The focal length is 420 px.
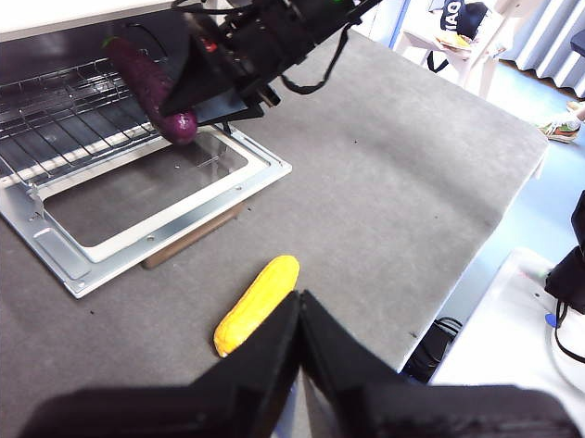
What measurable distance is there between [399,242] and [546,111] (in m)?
2.75

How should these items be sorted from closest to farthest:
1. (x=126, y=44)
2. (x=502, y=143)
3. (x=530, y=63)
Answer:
(x=126, y=44), (x=502, y=143), (x=530, y=63)

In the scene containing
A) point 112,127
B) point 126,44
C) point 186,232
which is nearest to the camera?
point 186,232

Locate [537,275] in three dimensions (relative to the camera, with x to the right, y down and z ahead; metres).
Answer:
(0.320, 0.074, 0.548)

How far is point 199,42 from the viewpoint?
35.9cm

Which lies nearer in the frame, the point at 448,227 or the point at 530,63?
the point at 448,227

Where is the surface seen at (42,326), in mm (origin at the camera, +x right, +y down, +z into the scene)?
(-232, 100, 396)

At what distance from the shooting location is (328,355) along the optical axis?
8.9cm

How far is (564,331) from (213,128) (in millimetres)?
505

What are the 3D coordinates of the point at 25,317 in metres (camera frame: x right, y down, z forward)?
(-0.249, 0.092, 0.399)

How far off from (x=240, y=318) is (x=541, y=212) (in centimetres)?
207.1

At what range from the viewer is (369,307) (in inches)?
18.58

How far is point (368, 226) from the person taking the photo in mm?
561

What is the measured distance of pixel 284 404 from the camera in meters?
0.10

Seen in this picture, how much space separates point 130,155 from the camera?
0.51 metres

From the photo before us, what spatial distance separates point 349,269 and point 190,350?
204 millimetres

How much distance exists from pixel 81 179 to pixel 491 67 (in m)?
2.12

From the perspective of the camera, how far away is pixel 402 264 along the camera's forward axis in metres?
0.53

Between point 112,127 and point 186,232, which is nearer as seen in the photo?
point 186,232

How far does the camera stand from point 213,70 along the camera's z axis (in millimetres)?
363

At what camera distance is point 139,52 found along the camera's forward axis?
0.47 m

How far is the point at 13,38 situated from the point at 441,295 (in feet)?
1.63
